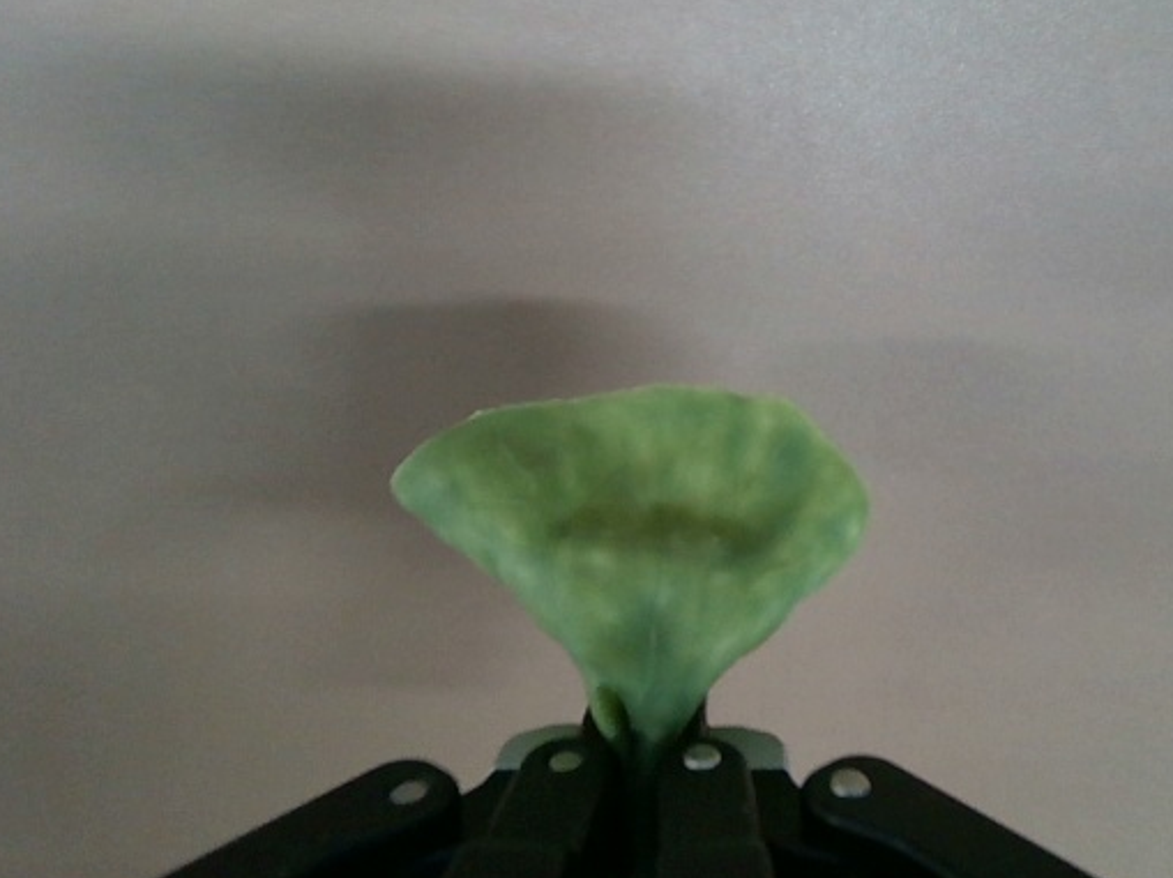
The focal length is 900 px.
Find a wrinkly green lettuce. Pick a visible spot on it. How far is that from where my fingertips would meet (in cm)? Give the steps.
Where the fingertips would meet: pixel (657, 683), depth ≈ 16.4 cm
Wrinkly green lettuce: pixel (660, 521), depth ≈ 15.1 cm
Ahead = object depth - fingertip depth = 15.1 - 16.4 = -1.3 cm
Right of the fingertips ≈ 0.1 cm
Down from the fingertips ≈ -3.2 cm
Straight-line distance = √(ahead² + right² + down²) = √((-1.3)² + 0.1² + (-3.2)²) = 3.5 cm
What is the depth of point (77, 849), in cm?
28.6
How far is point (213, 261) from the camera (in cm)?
23.5
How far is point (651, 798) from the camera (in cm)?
12.3
